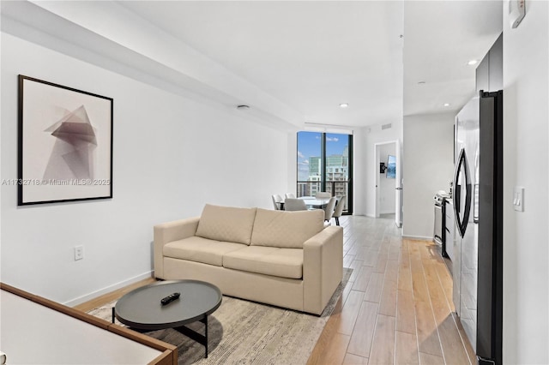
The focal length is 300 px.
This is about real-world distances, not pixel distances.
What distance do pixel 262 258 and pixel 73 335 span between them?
1.88 meters

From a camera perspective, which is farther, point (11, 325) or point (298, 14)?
point (298, 14)

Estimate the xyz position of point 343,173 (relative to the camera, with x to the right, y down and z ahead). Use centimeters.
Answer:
(218, -28, 945)

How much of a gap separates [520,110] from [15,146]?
341 cm

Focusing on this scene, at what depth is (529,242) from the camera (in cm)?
145

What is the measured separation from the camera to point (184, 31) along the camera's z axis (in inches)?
125

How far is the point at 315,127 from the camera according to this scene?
868 centimetres

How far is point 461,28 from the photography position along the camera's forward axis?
238 cm

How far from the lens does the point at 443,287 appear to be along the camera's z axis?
3.30 meters

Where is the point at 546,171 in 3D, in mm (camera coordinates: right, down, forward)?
(1185, -47, 1303)

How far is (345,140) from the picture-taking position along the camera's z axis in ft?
31.0

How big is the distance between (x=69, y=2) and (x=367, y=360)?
3.44 metres

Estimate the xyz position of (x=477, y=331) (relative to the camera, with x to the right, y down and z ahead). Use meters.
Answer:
(1.30, 0.95, 1.92)

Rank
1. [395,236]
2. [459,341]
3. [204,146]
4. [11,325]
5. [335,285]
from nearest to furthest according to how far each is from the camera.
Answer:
[11,325]
[459,341]
[335,285]
[204,146]
[395,236]

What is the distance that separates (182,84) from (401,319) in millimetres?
3599

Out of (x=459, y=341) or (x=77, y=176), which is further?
(x=77, y=176)

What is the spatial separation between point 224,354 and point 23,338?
50.4 inches

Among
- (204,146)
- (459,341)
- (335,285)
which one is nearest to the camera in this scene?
(459,341)

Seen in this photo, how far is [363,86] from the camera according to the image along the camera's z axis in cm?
511

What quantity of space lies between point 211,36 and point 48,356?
10.4 ft

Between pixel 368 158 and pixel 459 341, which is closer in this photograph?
pixel 459 341

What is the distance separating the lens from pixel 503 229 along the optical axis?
5.78 ft

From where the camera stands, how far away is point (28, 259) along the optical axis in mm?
2455
